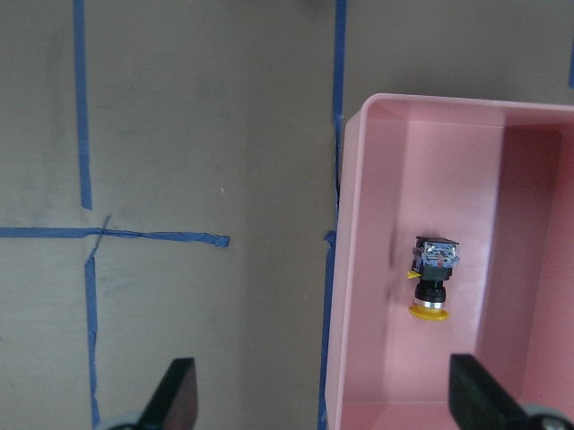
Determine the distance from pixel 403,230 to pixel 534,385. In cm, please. ~22.1 cm
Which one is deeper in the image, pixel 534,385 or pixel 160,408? Pixel 534,385
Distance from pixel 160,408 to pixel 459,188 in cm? ~37.3 cm
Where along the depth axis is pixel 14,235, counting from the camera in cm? ~39.6 cm
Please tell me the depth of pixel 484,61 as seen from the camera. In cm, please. ~39.8 cm
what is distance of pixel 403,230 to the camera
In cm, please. ~41.7 cm
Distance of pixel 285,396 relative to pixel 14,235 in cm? ~31.5 cm
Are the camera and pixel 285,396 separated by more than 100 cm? No
